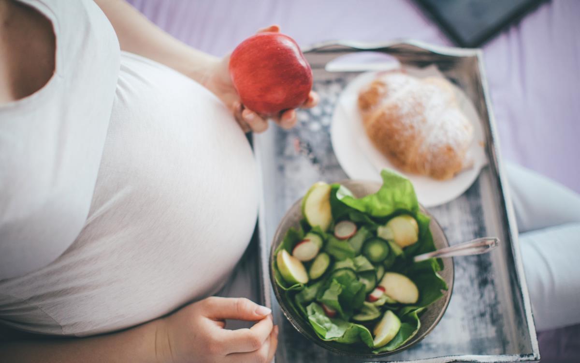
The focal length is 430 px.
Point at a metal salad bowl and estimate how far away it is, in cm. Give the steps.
Location: (363, 349)
Edges: (270, 260), (448, 302)
Size in the image = sqrt((448 - 270)**2 + (302 - 260)**2) = 183 px
Actual size ~ 16.9 cm
Depth = focal length * actual size / size in the image = 430 * 16.9 / 183 = 39.7 cm
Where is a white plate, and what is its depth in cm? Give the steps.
Location: (376, 161)
Edges: (333, 122), (478, 172)
Size in the image = sqrt((478 - 333)**2 + (172 - 122)**2) = 153 px
Actual size ~ 19.2 cm
Depth = focal length * actual size / size in the image = 430 * 19.2 / 153 = 54.0 cm
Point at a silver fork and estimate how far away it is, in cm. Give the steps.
Location: (462, 249)
Edges: (413, 259), (499, 241)
Size in the image = sqrt((499 - 413)**2 + (259 - 241)**2) = 88 px
Actual size ~ 7.8 cm
Depth = focal length * actual size / size in the image = 430 * 7.8 / 88 = 38.1 cm
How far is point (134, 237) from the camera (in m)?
0.349
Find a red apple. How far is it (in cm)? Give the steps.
Location: (270, 73)
Edges: (241, 41), (299, 105)
Size in the image = sqrt((299 - 241)**2 + (105 - 41)**2) = 86 px
Actual size ~ 8.3 cm
Depth = focal length * actual size / size in the image = 430 * 8.3 / 86 = 41.5 cm
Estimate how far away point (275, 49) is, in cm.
41.2
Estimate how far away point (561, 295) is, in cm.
50.7
